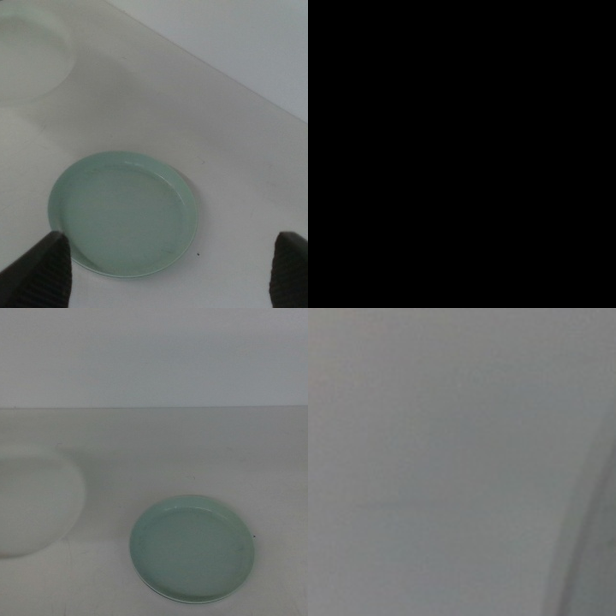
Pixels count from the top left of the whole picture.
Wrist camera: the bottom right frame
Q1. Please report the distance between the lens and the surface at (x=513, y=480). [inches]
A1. Roughly 9 in.

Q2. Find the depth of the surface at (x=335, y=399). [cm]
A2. Roughly 21 cm.

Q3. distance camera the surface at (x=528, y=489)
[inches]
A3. Roughly 9 in.

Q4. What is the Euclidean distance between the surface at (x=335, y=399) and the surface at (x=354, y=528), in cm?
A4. Roughly 3 cm.

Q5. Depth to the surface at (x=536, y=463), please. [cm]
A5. Roughly 22 cm.

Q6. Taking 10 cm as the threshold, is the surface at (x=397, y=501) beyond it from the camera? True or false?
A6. True.

